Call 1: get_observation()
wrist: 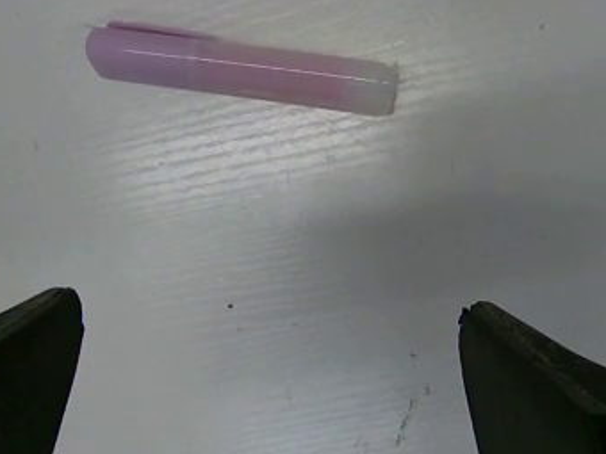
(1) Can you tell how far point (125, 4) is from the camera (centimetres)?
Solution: 27.9
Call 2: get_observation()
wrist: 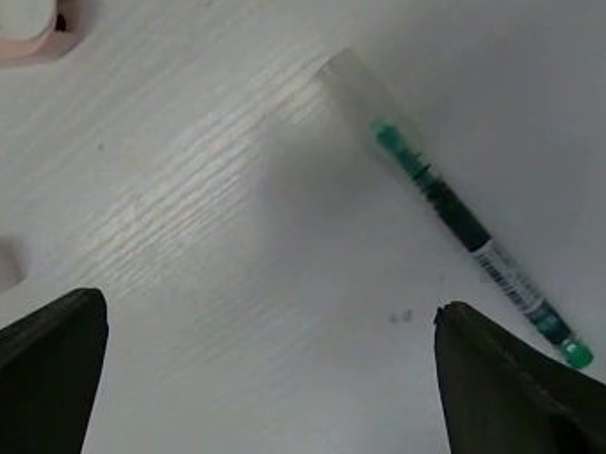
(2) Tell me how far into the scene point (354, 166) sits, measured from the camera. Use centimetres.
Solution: 24.9
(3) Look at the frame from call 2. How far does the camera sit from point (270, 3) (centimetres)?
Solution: 24.1
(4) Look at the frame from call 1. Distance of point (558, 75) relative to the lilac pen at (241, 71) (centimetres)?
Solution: 11.6
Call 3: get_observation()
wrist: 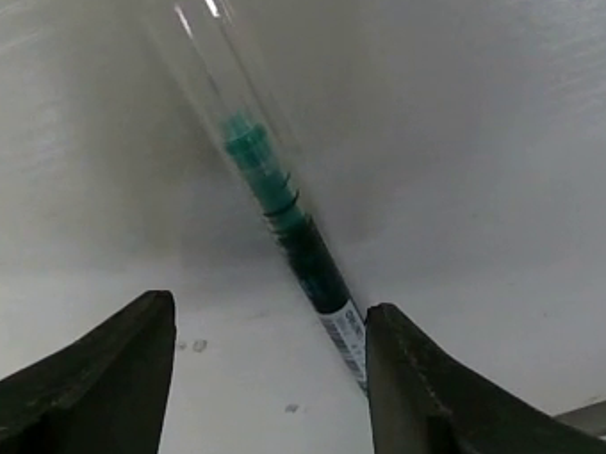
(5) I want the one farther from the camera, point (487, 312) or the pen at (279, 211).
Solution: point (487, 312)
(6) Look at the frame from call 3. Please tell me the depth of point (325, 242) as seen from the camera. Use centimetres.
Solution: 16.2
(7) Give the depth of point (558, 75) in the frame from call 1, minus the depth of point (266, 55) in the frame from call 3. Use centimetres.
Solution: 12.5
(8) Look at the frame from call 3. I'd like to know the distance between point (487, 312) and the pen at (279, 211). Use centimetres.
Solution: 7.0
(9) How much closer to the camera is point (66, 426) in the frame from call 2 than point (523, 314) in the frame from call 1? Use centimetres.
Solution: 14.1
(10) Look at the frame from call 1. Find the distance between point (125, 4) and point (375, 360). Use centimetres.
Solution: 17.4
